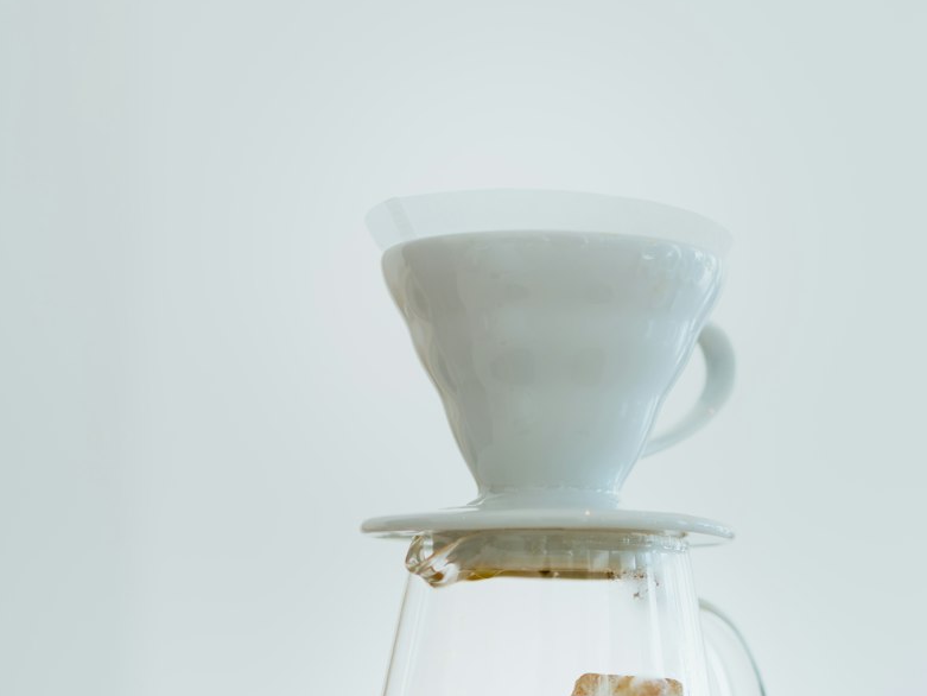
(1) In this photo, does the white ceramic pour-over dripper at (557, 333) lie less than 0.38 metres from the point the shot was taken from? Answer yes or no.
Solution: no
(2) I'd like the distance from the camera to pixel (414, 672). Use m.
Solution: 0.837 metres
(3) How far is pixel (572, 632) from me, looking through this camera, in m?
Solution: 0.817 metres
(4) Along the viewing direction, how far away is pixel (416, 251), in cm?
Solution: 81.4 centimetres
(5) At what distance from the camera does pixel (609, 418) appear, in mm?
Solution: 829 millimetres
